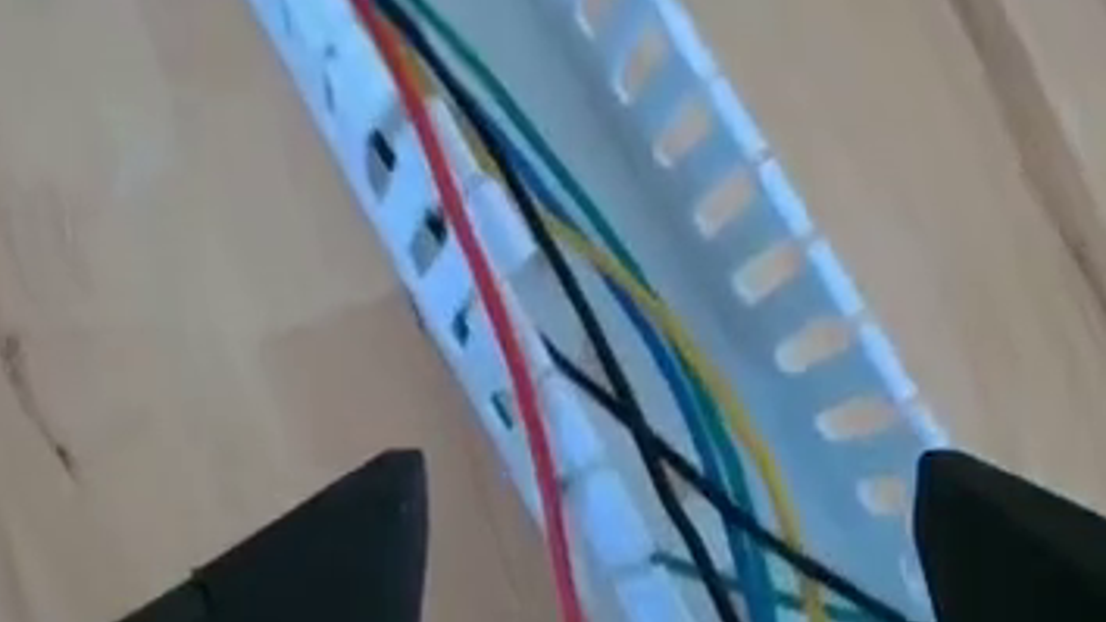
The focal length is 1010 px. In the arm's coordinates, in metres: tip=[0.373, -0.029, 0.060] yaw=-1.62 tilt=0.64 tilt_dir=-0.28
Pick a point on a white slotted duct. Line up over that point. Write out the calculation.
White slotted duct: at (638, 179)
Where the gripper would land: (622, 527)
Error right in the picture: about 0.005 m
Error up in the picture: about 0.062 m
Picture right, in the arm's axes = (cos(yaw), sin(yaw)) = (cos(-1.62), sin(-1.62)) = (-0.049, -0.999)
Picture up, in the arm's axes = (-sin(yaw), cos(yaw)) = (0.999, -0.049)
Move = error right * picture right + error up * picture up = 0.005 * (-0.049, -0.999) + 0.062 * (0.999, -0.049) = (0.062, -0.008) m
Target = tip + move = (0.373, -0.029) + (0.062, -0.008) = (0.435, -0.037) m
Length of the move = sqrt(0.062^2 + (-0.008)^2) = 0.063 m
Already lined up (within 0.02 m)? 0.063 >= 0.02, so no
